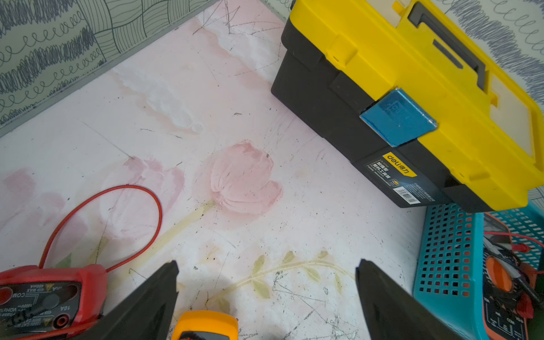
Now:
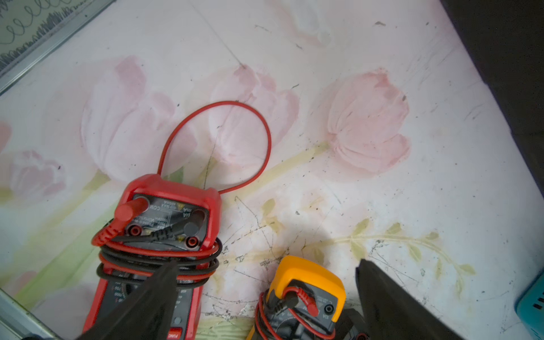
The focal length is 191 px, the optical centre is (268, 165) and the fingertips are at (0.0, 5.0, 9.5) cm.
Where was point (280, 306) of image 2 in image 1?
out of view
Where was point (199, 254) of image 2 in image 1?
[67, 330]
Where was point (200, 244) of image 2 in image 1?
[71, 321]
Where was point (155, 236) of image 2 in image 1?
[11, 321]
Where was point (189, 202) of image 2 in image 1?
[59, 280]
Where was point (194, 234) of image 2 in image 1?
[63, 311]
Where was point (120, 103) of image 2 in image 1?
[5, 209]
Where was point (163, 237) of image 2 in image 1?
[21, 320]
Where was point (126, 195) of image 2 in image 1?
out of view
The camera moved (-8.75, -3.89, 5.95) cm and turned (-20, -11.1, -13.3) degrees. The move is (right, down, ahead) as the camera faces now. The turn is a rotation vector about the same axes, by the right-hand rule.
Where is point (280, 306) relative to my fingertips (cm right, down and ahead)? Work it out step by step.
Match in image 1: out of view, so can't triangulate
Estimated depth ≈ 16.7 cm
Right of the camera ≈ 1.1 cm
Down from the camera ≈ 11.6 cm
Offset = (right, down, depth) - fingertips = (1.1, 11.6, 16.7) - (0.0, 5.0, 9.5) = (1.1, 6.6, 7.2) cm
If I closed now, would that point be between the fingertips? no
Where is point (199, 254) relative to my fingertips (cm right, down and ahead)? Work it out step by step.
Match in image 1: (67, 330)
Lens distortion: small
Without the rotation = (67, 330) rotated by (20, 11.1, 13.3) degrees = (138, 193)
Parallax in x = 138 - 199 = -61 px
Pixels from centre = 138 - 268 = -130 px
Depth = (focal length × move right - pixels from centre × move ahead) / parallax = (191 × (-8.75) - (-130) × 5.95) / (-61) = (-1671.25 - (-773.5)) / (-61) = -897.75 / (-61) = 14.7 cm
Right of the camera ≈ -5.3 cm
Down from the camera ≈ 6.4 cm
Offset = (right, down, depth) - fingertips = (-5.3, 6.4, 14.7) - (0.0, 5.0, 9.5) = (-5.3, 1.4, 5.2) cm
If I closed now, would that point be between the fingertips? no
